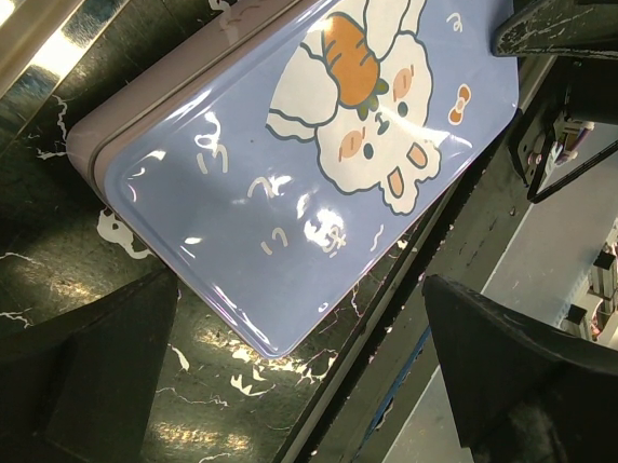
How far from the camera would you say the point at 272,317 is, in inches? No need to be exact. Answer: It's 7in away.
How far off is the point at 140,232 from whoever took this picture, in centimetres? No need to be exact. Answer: The point at 140,232 sits about 13cm away.
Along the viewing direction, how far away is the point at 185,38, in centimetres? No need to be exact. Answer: I'd say 16cm.
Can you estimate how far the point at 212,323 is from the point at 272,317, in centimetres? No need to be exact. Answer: Best guess: 6cm.
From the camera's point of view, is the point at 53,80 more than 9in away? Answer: no
